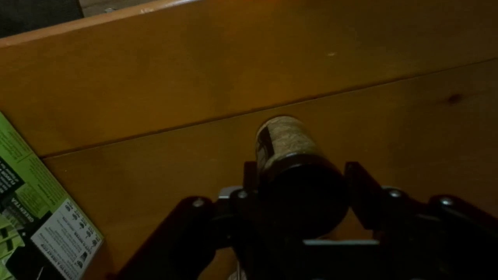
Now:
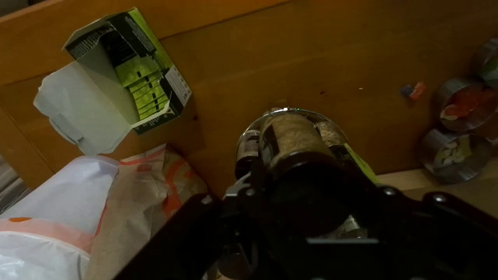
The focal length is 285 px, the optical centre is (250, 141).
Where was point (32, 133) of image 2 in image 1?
out of view
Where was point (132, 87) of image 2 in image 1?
out of view
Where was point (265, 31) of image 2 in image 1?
[230, 149]
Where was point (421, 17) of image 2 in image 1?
[472, 138]
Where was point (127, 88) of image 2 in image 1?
out of view
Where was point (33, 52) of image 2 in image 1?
out of view
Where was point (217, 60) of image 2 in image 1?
[148, 190]
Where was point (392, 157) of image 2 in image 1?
out of view
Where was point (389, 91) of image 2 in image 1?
hidden
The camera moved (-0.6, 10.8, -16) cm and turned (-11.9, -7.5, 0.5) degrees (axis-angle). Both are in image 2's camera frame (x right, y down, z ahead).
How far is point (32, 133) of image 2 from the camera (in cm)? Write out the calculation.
Same point in image 1: out of view, so can't triangulate
Depth by eye ≈ 51.0 cm
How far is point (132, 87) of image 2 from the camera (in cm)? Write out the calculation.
Same point in image 1: out of view, so can't triangulate
Depth by eye ≈ 40.2 cm
